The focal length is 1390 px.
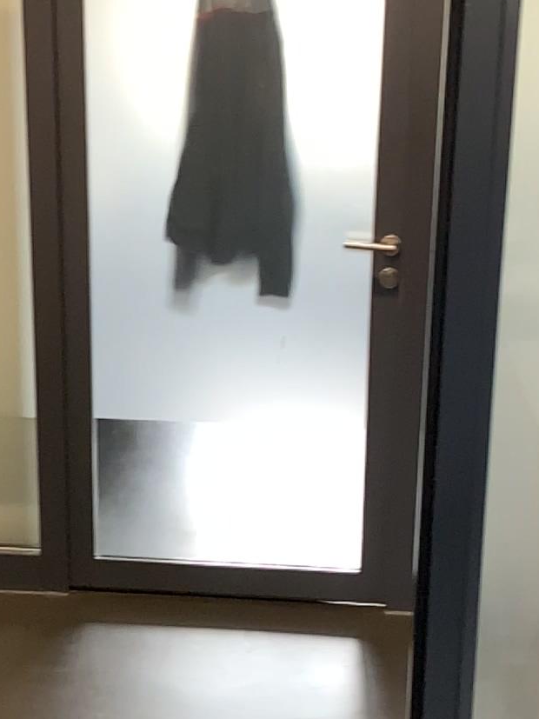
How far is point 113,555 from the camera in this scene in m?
3.86

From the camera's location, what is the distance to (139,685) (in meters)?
3.38

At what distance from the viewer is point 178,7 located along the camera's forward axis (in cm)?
356

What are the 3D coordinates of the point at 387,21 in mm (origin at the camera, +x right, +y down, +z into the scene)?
(289, -833, 3467)

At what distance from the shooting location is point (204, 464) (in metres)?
3.80

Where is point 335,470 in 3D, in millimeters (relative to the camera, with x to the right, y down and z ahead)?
(179, 304, 3788)

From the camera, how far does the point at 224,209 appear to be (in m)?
3.67

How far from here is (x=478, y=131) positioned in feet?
5.45

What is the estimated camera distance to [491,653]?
1.88 metres

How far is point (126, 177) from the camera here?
3.65 m

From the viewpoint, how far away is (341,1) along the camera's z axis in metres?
3.49
